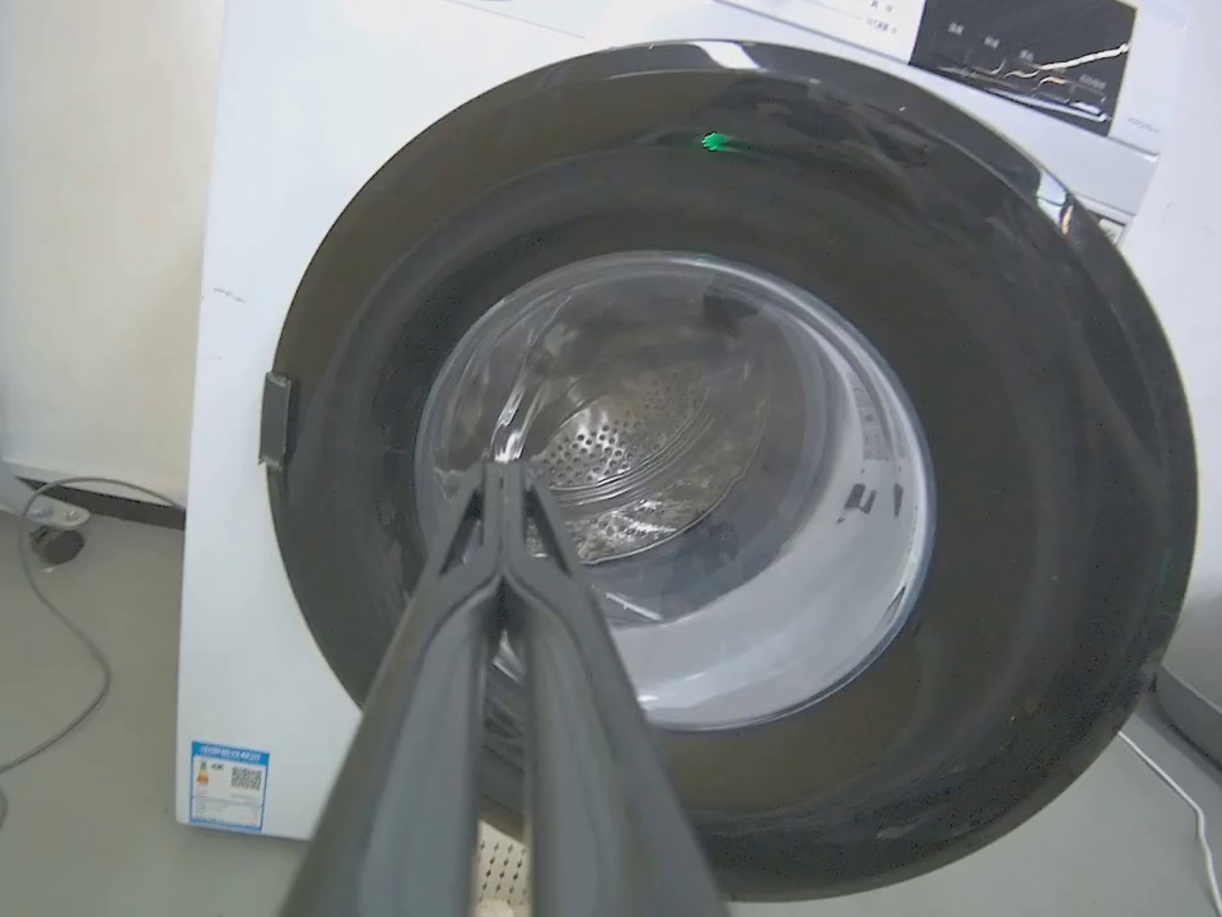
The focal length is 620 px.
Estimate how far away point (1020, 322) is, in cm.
27.1
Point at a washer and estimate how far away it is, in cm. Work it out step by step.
Pixel: (892, 329)
Edges: (192, 448), (1192, 448)
Apparent size = 1192 − 192 = 1000 px
True size ≈ 54.2 cm
Distance from the camera = focal length × true size ÷ apparent size = 620 × 54.2 ÷ 1000 = 33.6 cm
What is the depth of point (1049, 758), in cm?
29.6
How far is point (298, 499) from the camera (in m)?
0.417
